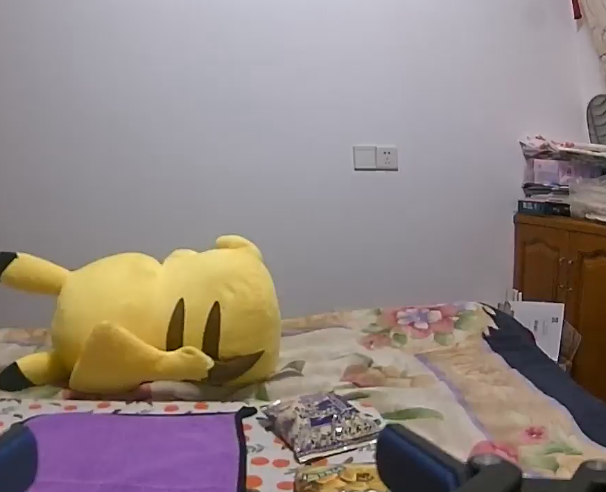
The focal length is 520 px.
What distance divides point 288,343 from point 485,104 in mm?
1467

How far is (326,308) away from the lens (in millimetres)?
1994

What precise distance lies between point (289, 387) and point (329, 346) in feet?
0.755

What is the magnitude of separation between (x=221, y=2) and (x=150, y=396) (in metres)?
1.618

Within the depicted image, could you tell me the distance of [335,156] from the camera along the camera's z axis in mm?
1950

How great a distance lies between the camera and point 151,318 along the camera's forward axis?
0.795m

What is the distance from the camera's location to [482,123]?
2003mm

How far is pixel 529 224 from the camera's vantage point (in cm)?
193.7

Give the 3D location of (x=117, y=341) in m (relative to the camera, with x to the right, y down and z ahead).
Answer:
(-0.269, 0.137, 0.704)

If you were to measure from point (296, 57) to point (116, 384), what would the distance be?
1527mm

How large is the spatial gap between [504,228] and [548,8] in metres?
1.056

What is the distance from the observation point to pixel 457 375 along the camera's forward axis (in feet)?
2.877

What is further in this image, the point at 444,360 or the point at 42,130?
the point at 42,130

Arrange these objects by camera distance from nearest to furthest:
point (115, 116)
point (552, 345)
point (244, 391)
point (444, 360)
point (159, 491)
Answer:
point (159, 491)
point (244, 391)
point (444, 360)
point (552, 345)
point (115, 116)

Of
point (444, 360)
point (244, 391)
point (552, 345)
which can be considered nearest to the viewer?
point (244, 391)

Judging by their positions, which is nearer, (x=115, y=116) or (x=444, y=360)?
(x=444, y=360)

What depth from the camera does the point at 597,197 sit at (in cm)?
154.4

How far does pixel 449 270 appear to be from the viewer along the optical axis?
80.47 inches

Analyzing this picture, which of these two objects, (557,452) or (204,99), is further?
(204,99)

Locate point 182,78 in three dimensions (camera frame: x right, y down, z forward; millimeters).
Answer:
(-435, -649, 1856)

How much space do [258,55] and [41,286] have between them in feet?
4.528

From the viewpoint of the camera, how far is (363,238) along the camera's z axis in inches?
78.36

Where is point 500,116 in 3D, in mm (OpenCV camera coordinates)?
(840, -555, 2008)
